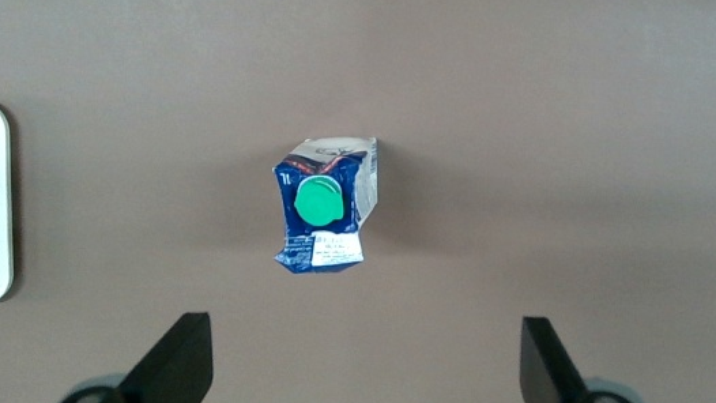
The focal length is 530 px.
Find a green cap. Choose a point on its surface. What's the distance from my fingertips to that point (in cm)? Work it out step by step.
Where the fingertips would meet: pixel (371, 330), depth: about 16.4 cm
Green cap: pixel (319, 207), depth: about 36.4 cm
Ahead = object depth - fingertip depth = 36.4 - 16.4 = 20.0 cm
Right of the fingertips: about -4.9 cm
Down from the fingertips: about -1.2 cm
Total distance = sqrt(ahead^2 + right^2 + down^2) = sqrt(20.0^2 + (-4.9)^2 + (-1.2)^2) = 20.6 cm
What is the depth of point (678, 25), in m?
0.543
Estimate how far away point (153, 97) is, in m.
0.544
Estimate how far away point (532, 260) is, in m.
0.567
